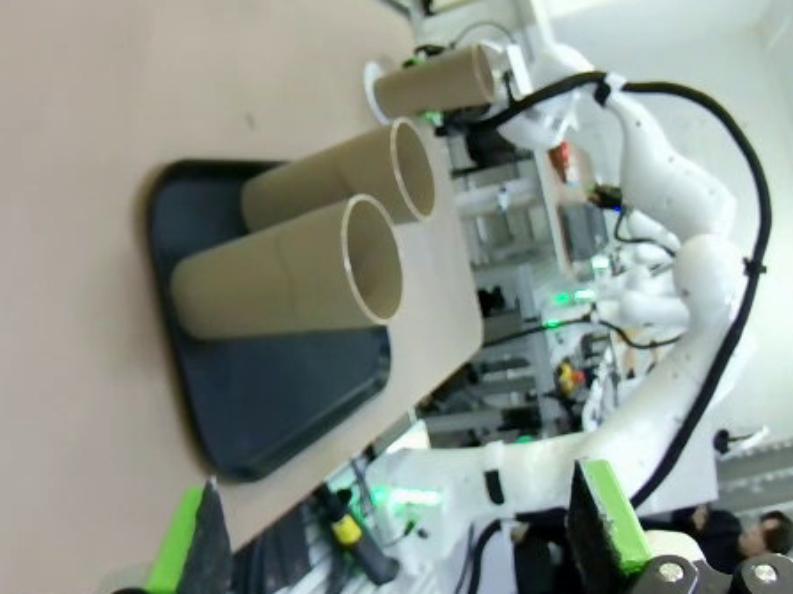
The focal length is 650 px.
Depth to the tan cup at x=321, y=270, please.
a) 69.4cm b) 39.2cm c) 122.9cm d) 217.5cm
b) 39.2cm
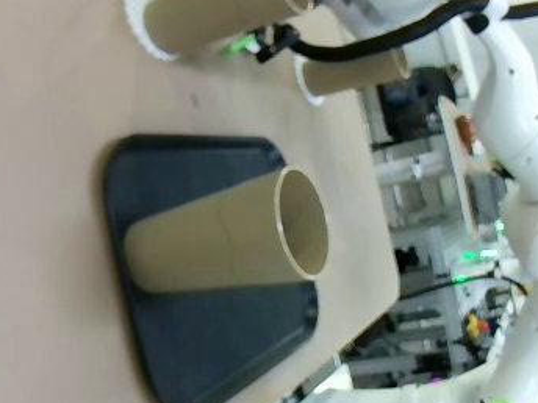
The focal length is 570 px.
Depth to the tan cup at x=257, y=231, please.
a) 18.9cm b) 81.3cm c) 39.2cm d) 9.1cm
c) 39.2cm
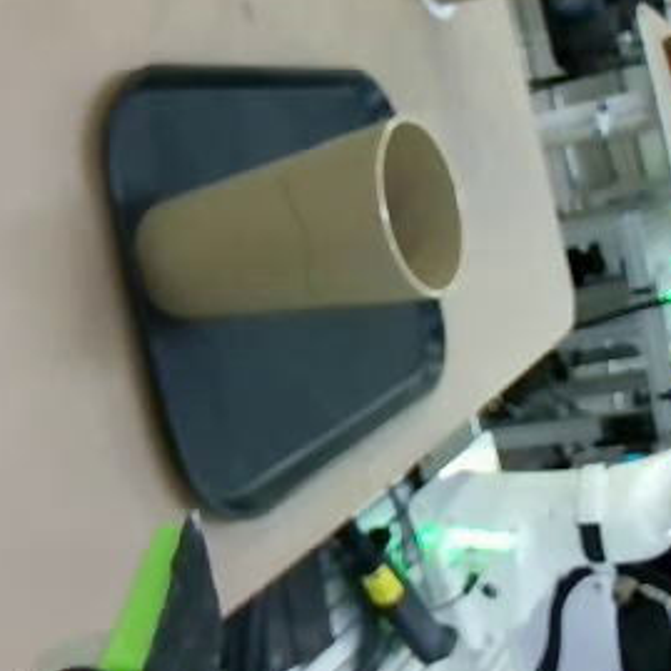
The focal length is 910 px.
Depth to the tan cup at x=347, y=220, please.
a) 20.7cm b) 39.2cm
b) 39.2cm
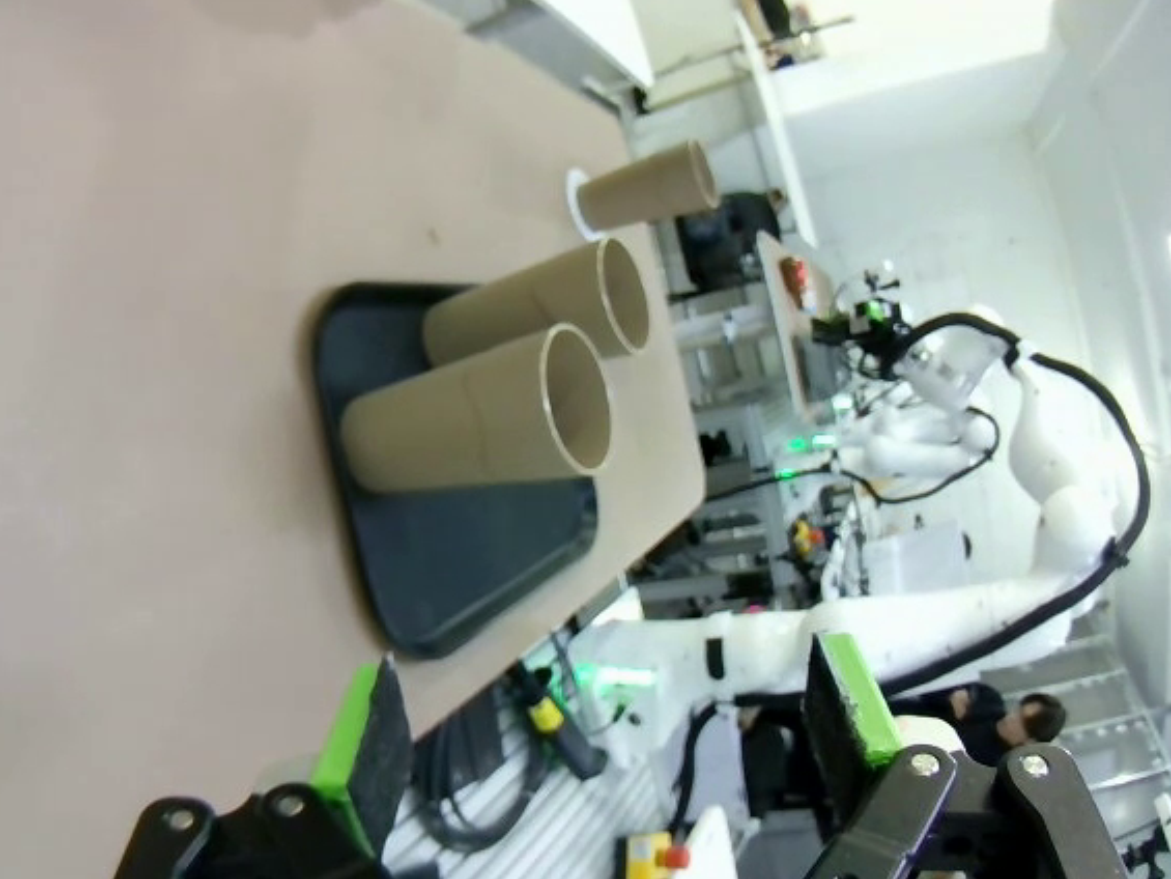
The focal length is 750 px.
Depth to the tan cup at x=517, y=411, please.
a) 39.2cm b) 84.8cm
a) 39.2cm
